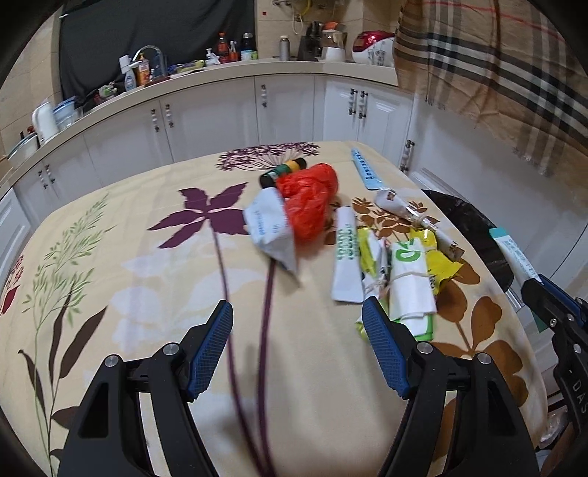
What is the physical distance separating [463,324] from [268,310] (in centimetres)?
15.6

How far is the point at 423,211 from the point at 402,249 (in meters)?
0.11

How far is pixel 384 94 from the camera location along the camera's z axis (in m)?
0.61

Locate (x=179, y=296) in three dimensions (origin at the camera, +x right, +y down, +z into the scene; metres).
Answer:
(-0.094, 0.040, 0.160)

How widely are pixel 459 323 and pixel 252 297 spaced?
6.55 inches

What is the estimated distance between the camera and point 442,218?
8.86 inches

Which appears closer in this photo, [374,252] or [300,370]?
[300,370]

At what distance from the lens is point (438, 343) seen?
0.425 ft

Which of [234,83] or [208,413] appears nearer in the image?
[208,413]

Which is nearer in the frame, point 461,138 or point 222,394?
point 222,394

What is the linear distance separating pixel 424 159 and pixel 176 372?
2.401 feet

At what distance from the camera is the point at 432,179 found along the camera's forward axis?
56.5cm

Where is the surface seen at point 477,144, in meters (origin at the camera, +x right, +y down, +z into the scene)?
(0.442, -0.250, 0.375)

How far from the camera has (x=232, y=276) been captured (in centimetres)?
17.6

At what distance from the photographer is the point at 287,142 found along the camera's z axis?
1.09 metres

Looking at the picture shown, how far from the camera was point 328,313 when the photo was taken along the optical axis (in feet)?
0.50

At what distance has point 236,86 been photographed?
2.600 feet

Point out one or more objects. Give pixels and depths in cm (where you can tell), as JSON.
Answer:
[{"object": "blue strip", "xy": [364, 169], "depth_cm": 27.9}, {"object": "dark bottle", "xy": [283, 171]}, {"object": "red plastic bag", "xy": [312, 206], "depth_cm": 17.9}, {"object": "thin white tube", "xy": [404, 209], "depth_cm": 20.7}, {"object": "white packet", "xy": [272, 228], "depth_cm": 17.1}, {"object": "table", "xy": [147, 275], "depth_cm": 17.3}]
